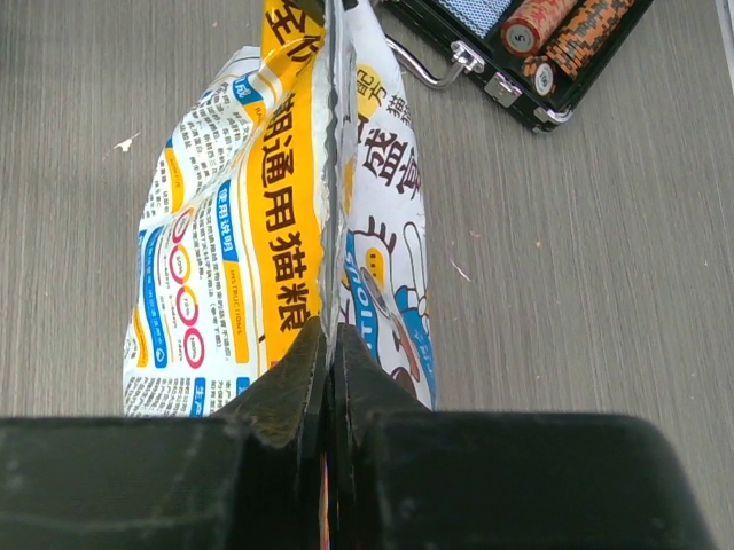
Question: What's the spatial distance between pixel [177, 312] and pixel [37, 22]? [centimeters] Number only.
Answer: 33.4

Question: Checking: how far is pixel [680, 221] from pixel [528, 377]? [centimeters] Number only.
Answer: 22.9

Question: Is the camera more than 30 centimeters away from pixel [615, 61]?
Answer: Yes

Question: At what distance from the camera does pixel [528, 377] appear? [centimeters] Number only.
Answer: 43.1

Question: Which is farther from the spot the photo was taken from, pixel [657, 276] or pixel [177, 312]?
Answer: pixel [657, 276]

